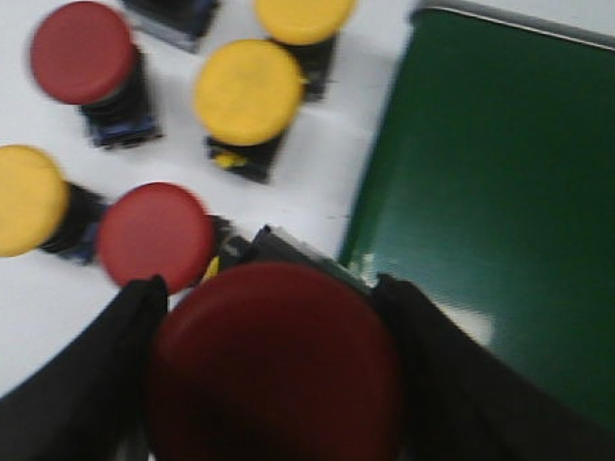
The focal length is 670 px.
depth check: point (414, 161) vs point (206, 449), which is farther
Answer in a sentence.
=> Seen from the camera, of point (414, 161) and point (206, 449) the further one is point (414, 161).
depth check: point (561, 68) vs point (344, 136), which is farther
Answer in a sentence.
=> Seen from the camera, of point (561, 68) and point (344, 136) the further one is point (344, 136).
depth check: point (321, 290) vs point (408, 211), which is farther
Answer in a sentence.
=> Seen from the camera, of point (321, 290) and point (408, 211) the further one is point (408, 211).
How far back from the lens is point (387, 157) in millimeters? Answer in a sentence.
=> Seen from the camera, point (387, 157) lies at a depth of 228 millimeters.
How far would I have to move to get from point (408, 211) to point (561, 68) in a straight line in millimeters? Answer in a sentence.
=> The 3D distance between point (408, 211) and point (561, 68) comes to 72 millimeters.
